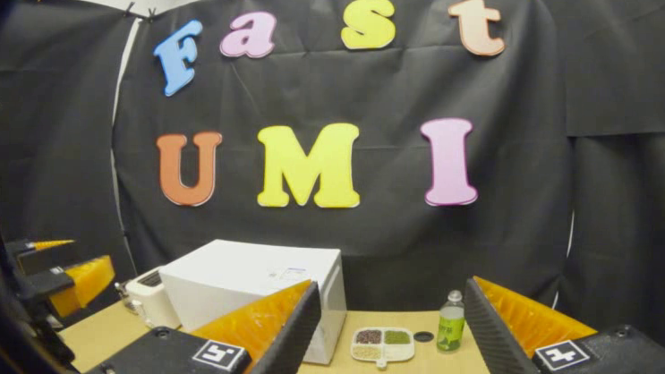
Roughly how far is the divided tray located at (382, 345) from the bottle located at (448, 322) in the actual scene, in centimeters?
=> 19.6 cm
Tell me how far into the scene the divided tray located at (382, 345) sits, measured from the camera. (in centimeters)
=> 62.3 cm
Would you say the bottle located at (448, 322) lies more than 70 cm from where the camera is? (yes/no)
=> no
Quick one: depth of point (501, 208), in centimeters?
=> 80.6 cm
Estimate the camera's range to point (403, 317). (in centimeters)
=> 77.3 cm
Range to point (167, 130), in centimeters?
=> 98.8 cm
